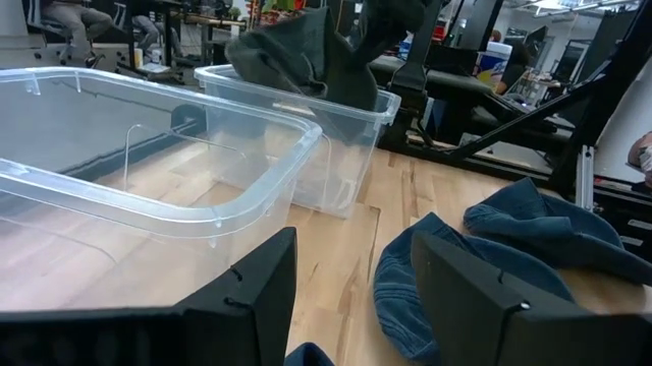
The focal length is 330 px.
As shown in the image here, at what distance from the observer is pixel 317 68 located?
1.582 ft

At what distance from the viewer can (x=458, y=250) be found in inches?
3.49

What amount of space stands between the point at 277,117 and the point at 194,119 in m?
0.11

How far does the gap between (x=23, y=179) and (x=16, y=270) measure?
15.7 cm

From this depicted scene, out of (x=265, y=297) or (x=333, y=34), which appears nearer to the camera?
(x=265, y=297)

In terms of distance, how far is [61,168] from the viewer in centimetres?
38.7

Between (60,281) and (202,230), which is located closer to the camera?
(202,230)

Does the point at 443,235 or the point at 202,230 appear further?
the point at 443,235

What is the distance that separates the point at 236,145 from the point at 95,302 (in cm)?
21.8

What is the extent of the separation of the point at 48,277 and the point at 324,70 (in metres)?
0.39

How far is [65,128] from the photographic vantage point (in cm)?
37.3

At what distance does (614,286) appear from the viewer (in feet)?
1.37

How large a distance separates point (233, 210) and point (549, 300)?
5.97 inches

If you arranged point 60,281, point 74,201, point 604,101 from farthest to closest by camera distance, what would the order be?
1. point 604,101
2. point 60,281
3. point 74,201

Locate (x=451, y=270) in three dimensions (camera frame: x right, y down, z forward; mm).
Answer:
(29, 20, 78)

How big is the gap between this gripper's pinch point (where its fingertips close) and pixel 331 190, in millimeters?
332

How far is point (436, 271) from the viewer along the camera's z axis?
8.6 cm

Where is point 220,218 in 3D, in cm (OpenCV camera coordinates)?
(-5.7, 1.7, 17.2)

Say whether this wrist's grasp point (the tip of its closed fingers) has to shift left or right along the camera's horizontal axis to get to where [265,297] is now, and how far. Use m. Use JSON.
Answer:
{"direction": "left", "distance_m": 0.023}

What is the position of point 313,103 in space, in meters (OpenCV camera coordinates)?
(-0.019, -0.103, 0.408)

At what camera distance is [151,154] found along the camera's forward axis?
1.453 feet

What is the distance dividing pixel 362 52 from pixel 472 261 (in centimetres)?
44.2

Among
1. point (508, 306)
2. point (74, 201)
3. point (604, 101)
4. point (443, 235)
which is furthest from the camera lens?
point (604, 101)

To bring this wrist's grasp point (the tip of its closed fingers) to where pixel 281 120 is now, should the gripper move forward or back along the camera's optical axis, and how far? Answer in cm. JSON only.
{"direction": "forward", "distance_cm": 25.8}

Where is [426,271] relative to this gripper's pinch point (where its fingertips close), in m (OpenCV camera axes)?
(0.017, 0.005, -0.017)

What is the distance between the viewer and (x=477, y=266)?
0.255ft

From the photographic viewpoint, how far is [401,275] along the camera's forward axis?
311mm
